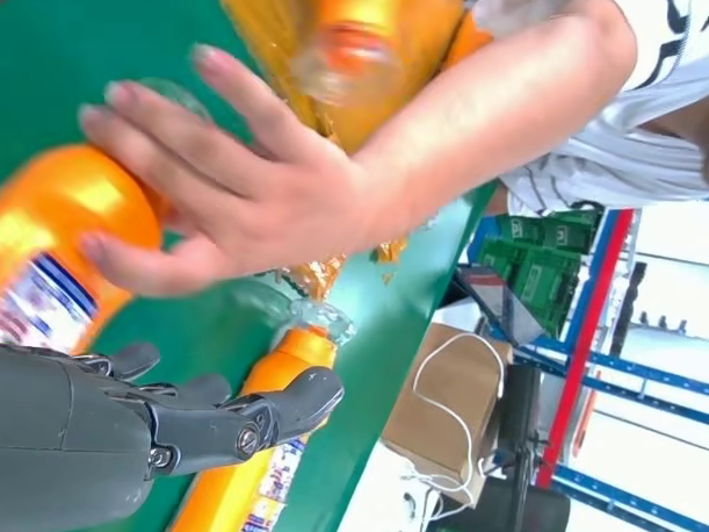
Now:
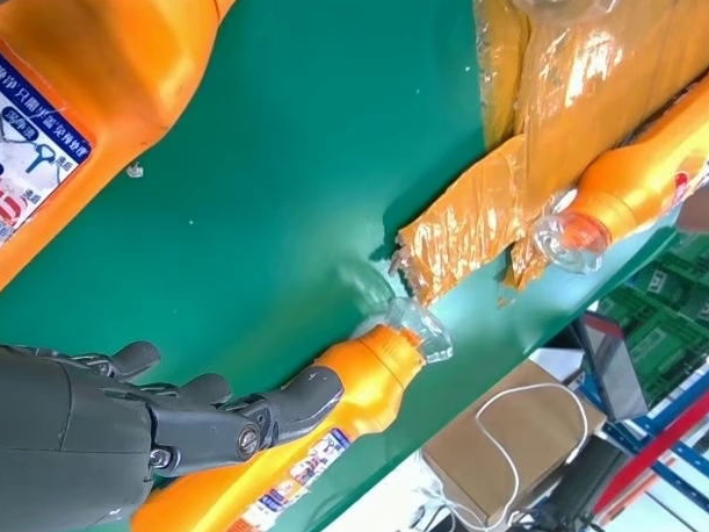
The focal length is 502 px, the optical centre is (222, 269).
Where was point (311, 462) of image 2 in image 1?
[275, 475]
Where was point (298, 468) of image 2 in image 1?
[266, 485]
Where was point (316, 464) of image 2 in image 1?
[280, 474]
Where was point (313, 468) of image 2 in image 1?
[280, 480]
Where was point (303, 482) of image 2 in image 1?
[276, 497]
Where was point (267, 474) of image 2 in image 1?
[244, 496]
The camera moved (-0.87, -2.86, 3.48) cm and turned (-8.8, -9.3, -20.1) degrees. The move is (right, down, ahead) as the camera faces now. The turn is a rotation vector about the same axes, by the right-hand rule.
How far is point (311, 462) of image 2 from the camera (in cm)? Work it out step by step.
In image 1: (275, 475)
Lens distortion: small
With the camera's turn undone = (275, 475) rotated by (8.8, 9.3, 20.1) degrees = (293, 413)
Disparity in y = 413 - 462 = -49 px
Pixels from centre = 413 - 269 = 144 px
Depth = (focal length × move down - pixels from centre × move ahead) / disparity = (502 × (-2.86) - 144 × 3.48) / (-49) = (-1435.72 - 501.12) / (-49) = -1936.84 / (-49) = 39.5 cm
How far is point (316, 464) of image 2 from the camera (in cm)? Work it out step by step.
In image 1: (280, 474)
Lens distortion: small
With the camera's turn undone = (280, 474) rotated by (8.8, 9.3, 20.1) degrees = (298, 414)
Disparity in y = 414 - 464 = -50 px
Pixels from centre = 414 - 269 = 145 px
Depth = (focal length × move down - pixels from centre × move ahead) / disparity = (502 × (-2.86) - 145 × 3.48) / (-50) = (-1435.72 - 504.6) / (-50) = -1940.32 / (-50) = 38.8 cm
